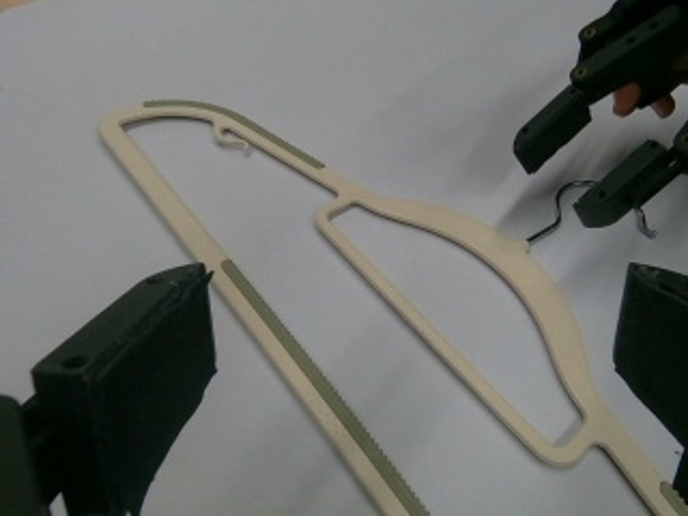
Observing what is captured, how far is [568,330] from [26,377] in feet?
0.706

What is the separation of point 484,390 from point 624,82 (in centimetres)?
16.1

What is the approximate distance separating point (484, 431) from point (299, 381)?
0.071m

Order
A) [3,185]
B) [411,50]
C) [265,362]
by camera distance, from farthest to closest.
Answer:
[411,50], [3,185], [265,362]

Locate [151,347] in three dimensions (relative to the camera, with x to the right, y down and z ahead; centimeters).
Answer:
(-3.0, 1.4, 7.4)

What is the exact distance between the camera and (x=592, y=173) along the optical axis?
0.855 ft

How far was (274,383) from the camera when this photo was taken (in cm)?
18.0

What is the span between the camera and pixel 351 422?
17.0 centimetres

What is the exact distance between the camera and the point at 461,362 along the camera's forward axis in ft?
0.608

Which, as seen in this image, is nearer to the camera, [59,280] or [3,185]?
[59,280]

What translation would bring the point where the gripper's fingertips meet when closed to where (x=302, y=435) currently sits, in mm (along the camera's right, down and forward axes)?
(-30, 56, 55)

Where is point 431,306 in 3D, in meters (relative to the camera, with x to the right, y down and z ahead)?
(0.038, 0.021, 0.203)

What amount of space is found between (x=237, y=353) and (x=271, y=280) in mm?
37

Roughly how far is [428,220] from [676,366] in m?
0.162

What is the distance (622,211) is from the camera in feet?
0.623

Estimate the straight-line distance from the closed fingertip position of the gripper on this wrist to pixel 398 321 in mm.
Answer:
88

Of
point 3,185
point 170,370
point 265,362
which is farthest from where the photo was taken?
point 3,185

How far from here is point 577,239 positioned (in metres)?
0.229

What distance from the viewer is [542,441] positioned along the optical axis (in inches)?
6.50

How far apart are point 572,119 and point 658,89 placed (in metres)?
0.051

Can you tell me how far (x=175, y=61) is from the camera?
0.323 metres

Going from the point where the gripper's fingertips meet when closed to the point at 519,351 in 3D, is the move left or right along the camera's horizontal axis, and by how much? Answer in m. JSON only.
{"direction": "right", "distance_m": 0.058}

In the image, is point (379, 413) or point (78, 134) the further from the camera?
point (78, 134)

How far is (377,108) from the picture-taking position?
29.4cm

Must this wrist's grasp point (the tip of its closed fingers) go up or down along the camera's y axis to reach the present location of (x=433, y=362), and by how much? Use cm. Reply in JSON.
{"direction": "down", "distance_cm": 3.5}

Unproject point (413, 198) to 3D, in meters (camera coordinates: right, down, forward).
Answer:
(0.037, -0.031, 0.245)
